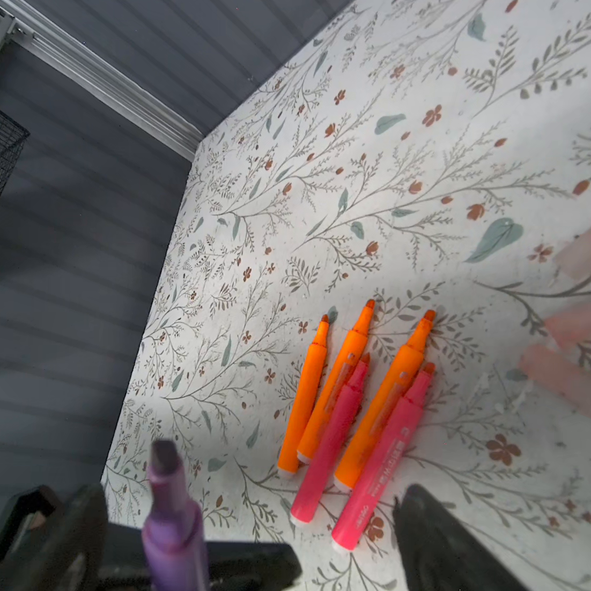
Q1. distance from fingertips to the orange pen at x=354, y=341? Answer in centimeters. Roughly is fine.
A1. Approx. 18 centimeters.

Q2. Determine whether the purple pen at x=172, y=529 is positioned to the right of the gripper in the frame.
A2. No.

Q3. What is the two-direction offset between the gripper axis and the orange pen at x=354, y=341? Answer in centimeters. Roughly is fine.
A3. Right: 7 centimeters, then down: 5 centimeters.

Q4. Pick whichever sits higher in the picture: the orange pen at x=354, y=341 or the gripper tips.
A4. The orange pen at x=354, y=341.

